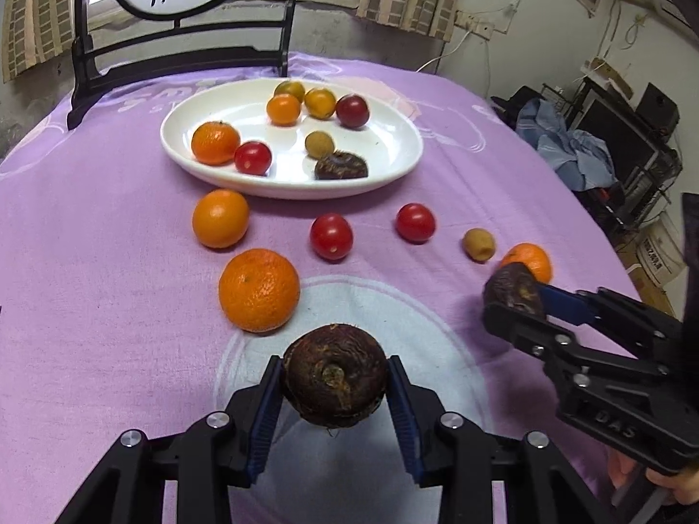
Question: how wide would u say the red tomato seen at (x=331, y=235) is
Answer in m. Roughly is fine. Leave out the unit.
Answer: 0.03

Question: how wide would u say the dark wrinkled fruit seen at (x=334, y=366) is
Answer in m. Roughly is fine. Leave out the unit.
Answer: 0.04

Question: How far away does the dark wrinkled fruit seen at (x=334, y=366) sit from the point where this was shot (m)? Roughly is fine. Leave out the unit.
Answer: 0.11

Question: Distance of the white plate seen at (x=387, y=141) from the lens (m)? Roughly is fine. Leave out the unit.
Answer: 0.29

